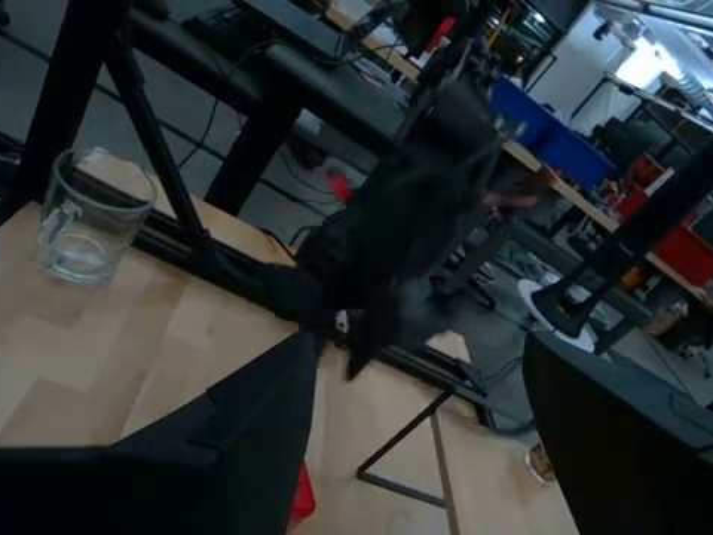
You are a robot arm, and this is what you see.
How far from the camera would you say pixel (222, 357) is?
Answer:
590 millimeters
How far from the camera would you say pixel (694, 425) is?
Answer:
63 millimeters
How far from the camera would you say pixel (700, 309) is?
Answer:
4812 millimeters
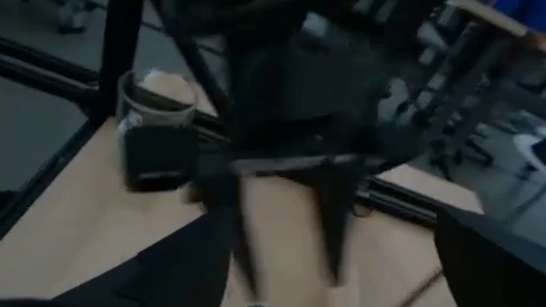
How far from the camera would you say pixel (86, 275) is?
Answer:
419 millimeters
How far from the camera would you say pixel (393, 305) is?
Answer:
531 millimeters
How far from the camera would you say pixel (488, 185) is?
Answer:
2673 millimeters
